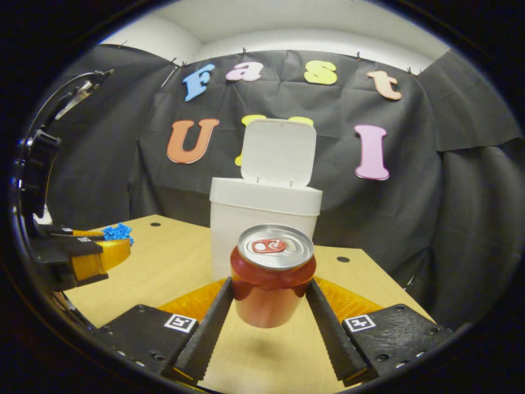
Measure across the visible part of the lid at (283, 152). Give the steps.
Actual size ≈ 19.4 cm
Edge pixels: (242, 147), (314, 156)
Size in the image = √((314 - 242)² + (156 - 147)²) = 73 px
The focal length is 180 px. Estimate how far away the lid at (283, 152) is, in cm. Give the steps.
Depth = focal length · actual size / size in the image = 180 · 19.4 / 73 = 47.8 cm
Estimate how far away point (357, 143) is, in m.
0.69
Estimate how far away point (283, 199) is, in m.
0.28
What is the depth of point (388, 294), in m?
0.35
